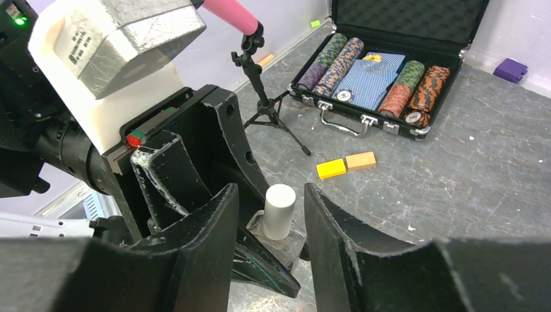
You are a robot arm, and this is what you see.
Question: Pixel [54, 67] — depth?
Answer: Maybe 10.3 centimeters.

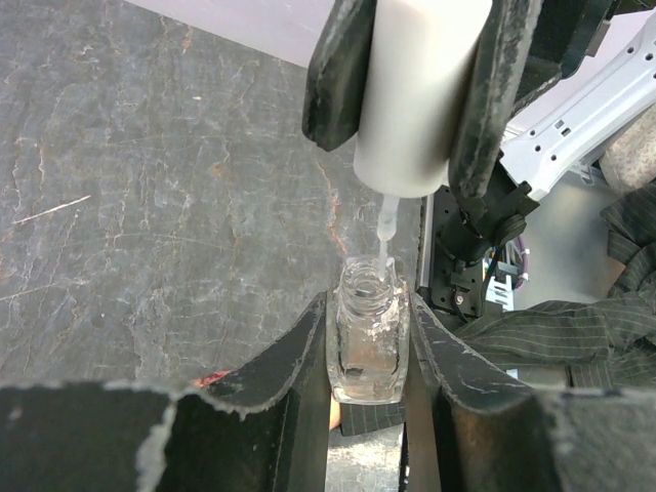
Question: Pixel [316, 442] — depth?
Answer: Maybe 8.6 centimeters.

